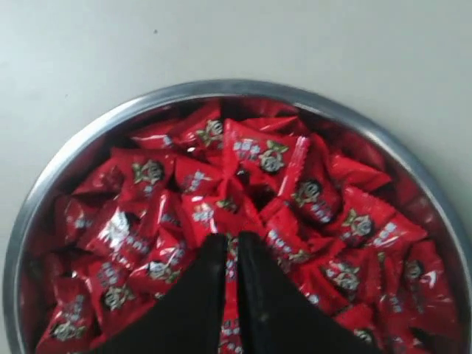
Under 5.6 centimetres from my fingertips to the red candy at x=69, y=333? Write 1 for yes and 0 for no. 0
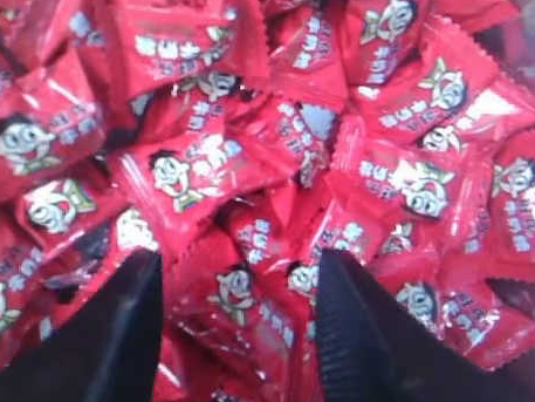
Under 4 centimetres from my fingertips to the red candy at x=534, y=243? Write 1 for yes and 0 for no. 0
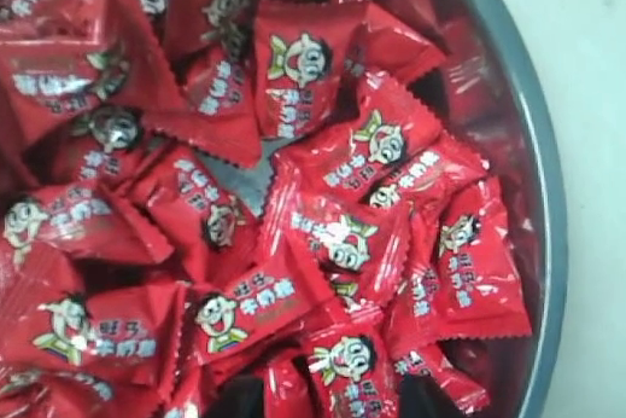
Under 4.8 centimetres from my fingertips to the red candy at x=303, y=39? Write 1 for yes and 0 for no. 0
